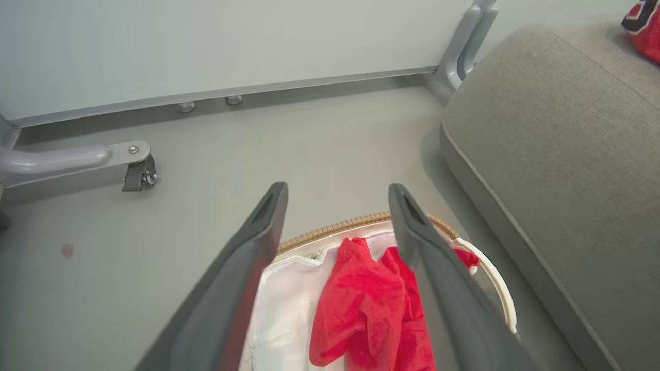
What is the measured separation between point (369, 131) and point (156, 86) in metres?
0.460

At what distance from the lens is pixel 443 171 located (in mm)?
586

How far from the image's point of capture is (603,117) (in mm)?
277

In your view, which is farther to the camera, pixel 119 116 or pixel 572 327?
pixel 119 116

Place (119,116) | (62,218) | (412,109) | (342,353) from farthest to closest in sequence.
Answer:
(412,109) > (119,116) > (62,218) > (342,353)

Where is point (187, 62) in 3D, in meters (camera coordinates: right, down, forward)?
(-0.263, -0.209, 0.453)

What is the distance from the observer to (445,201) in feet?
1.772

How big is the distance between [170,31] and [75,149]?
0.799 ft

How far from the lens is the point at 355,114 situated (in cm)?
65.1

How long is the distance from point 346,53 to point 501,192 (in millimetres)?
423

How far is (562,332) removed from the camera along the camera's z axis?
37.9 cm

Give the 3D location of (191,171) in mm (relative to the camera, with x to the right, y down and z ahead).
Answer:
(-276, -9, 494)

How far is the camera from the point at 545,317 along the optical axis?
1.398 ft

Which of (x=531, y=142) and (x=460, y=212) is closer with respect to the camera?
(x=531, y=142)

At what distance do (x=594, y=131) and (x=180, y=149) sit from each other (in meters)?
0.667

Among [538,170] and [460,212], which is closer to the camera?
[538,170]

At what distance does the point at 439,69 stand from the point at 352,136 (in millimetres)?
342

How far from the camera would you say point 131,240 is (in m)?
0.408

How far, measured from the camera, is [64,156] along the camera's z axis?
37.0cm

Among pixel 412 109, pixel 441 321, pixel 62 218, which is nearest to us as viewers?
pixel 441 321

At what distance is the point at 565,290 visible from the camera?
34.1cm

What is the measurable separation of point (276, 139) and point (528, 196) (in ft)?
1.562

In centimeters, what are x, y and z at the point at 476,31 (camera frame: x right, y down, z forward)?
(38.0, -37.8, 64.4)
